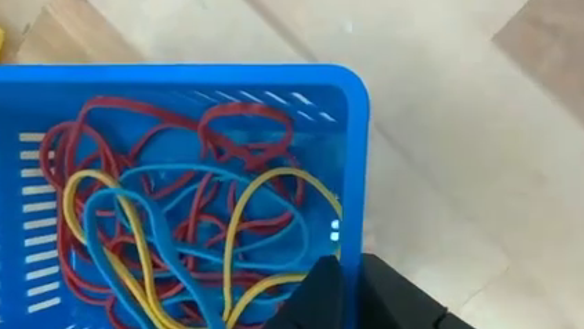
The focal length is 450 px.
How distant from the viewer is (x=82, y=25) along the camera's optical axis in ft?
0.627

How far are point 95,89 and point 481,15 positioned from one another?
0.114 metres

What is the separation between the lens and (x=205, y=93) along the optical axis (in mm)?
117

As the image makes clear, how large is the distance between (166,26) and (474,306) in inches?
5.93

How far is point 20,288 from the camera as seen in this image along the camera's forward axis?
165 mm

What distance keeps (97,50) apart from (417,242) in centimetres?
14.8

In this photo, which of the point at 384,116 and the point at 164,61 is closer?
the point at 384,116

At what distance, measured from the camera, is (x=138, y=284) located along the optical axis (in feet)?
0.538

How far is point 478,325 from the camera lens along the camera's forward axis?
0.141 meters

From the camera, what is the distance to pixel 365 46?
5.93 inches

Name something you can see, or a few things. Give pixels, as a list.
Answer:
- bands (177, 242)

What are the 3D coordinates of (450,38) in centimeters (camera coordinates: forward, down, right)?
(14.1, -3.9, 5.0)

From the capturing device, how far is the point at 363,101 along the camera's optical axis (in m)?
0.090

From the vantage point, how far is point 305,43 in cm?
15.8

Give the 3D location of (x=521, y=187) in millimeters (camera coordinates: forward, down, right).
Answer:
(135, 7, 71)

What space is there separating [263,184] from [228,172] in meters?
0.013

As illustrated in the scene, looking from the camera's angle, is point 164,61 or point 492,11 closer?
point 492,11

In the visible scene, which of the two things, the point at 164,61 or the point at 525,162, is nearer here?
the point at 525,162
